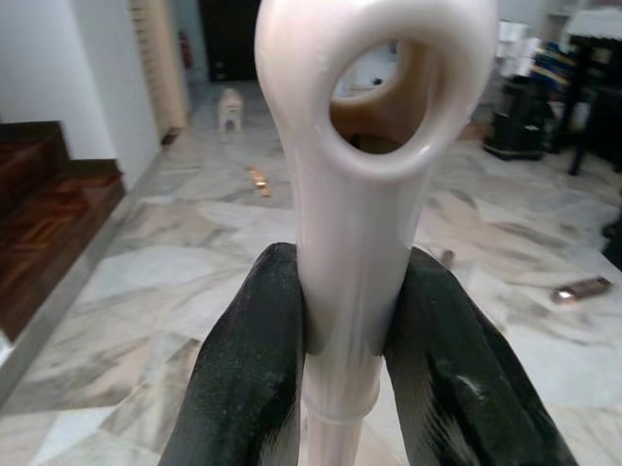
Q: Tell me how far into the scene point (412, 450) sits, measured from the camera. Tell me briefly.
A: From where the picture was taken, point (412, 450) is about 6.9 centimeters away.
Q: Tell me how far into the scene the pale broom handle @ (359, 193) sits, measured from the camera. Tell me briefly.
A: From where the picture was taken, the pale broom handle @ (359, 193) is about 5.9 centimeters away.
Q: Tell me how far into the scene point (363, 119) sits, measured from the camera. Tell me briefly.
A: From where the picture was taken, point (363, 119) is about 6.6 centimeters away.
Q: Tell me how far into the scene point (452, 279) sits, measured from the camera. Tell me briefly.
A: From where the picture was taken, point (452, 279) is about 7.9 centimeters away.
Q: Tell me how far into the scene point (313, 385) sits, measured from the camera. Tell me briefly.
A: From where the picture was taken, point (313, 385) is about 9.8 centimeters away.
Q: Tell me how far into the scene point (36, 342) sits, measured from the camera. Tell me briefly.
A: From where the picture was taken, point (36, 342) is about 107.9 centimeters away.
